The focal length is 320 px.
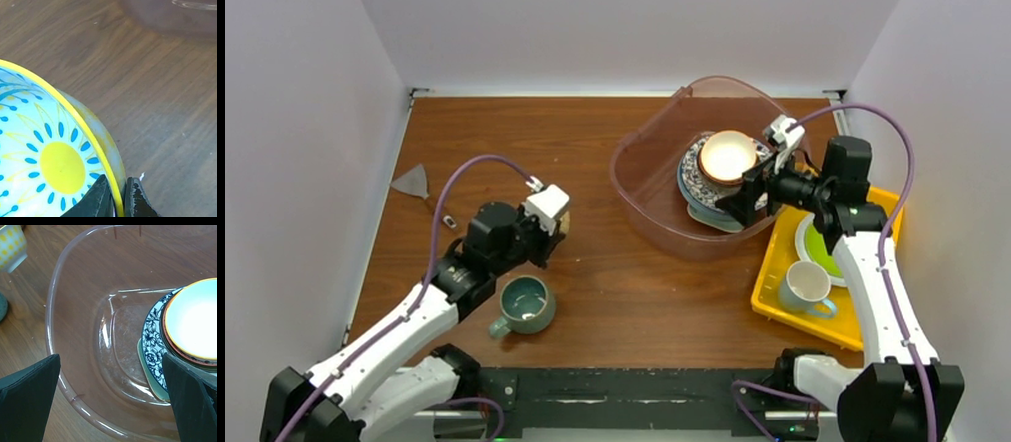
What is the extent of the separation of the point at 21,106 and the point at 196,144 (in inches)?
6.89

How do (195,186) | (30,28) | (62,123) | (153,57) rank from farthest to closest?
(30,28) > (153,57) > (195,186) > (62,123)

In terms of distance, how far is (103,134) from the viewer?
144 mm

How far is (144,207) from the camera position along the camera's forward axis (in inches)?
3.94

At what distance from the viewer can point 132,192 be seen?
0.376 ft

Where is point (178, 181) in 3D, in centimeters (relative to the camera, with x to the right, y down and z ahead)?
(6.3, 6.6, 28.1)

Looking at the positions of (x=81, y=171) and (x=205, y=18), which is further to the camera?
(x=205, y=18)

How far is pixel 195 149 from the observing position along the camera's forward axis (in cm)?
28.9

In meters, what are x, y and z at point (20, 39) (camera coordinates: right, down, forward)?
(-0.091, -0.071, 0.349)

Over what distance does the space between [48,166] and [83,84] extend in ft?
0.494

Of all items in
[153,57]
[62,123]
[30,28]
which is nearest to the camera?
[62,123]

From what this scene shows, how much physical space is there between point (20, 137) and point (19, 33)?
0.199 meters

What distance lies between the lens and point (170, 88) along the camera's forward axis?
12.25 inches

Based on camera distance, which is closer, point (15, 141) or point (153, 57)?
point (15, 141)

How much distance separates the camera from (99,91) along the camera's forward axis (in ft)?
1.047

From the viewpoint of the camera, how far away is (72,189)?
0.589 feet

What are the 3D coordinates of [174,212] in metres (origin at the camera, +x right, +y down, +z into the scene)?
(0.057, 0.092, 0.273)

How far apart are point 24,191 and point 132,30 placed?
21.1 cm

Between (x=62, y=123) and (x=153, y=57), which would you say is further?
(x=153, y=57)

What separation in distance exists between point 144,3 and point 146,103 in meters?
0.112

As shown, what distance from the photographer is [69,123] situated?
17.1 cm

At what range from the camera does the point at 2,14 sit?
362mm

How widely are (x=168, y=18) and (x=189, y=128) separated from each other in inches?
4.73
